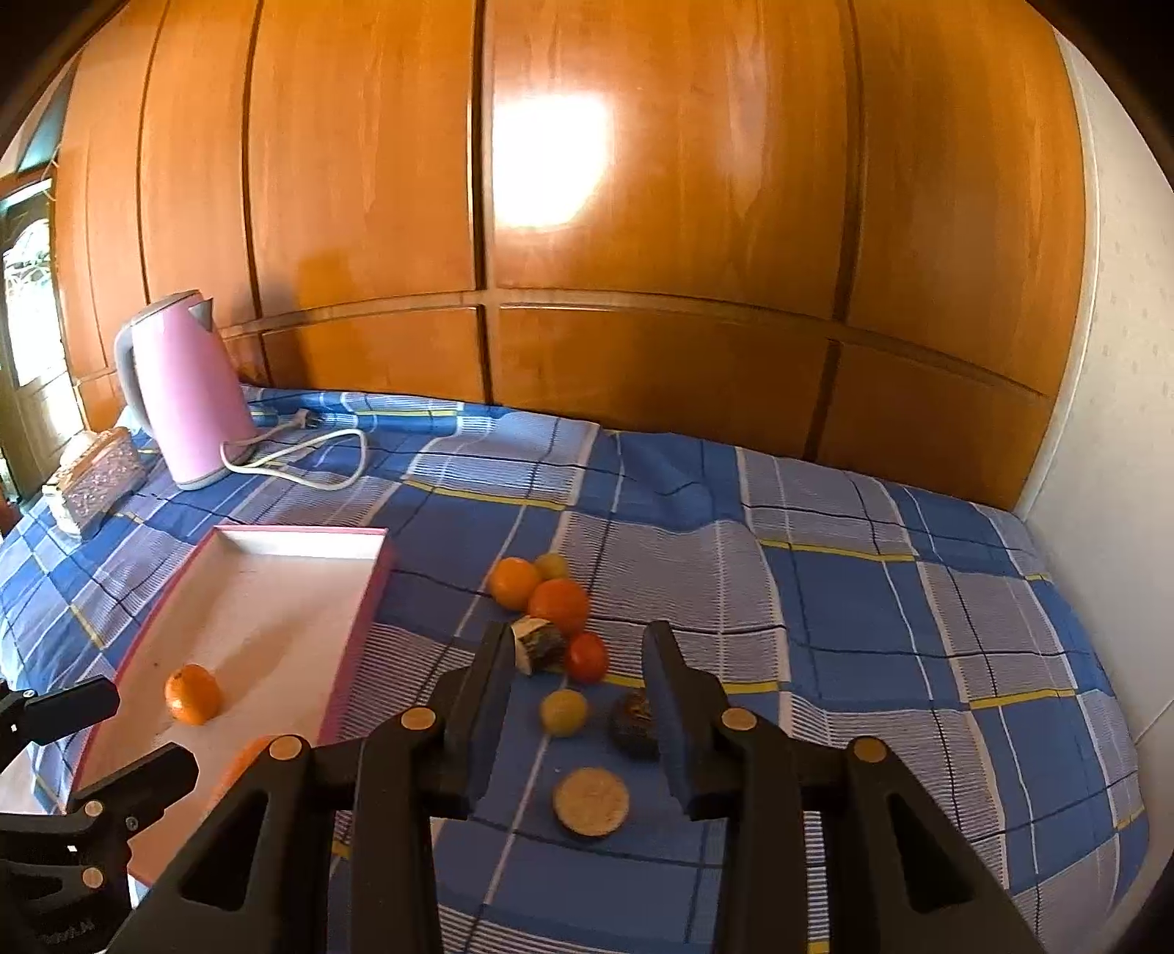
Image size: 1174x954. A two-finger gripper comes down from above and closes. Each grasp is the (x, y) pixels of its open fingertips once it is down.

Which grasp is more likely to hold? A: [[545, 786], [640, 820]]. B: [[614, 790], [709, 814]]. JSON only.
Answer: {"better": "A", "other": "finger_hits_object"}

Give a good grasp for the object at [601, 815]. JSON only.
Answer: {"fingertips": [[533, 801], [646, 819]]}

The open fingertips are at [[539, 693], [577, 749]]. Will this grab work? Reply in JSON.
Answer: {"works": true}

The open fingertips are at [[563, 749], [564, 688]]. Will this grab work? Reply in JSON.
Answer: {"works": true}

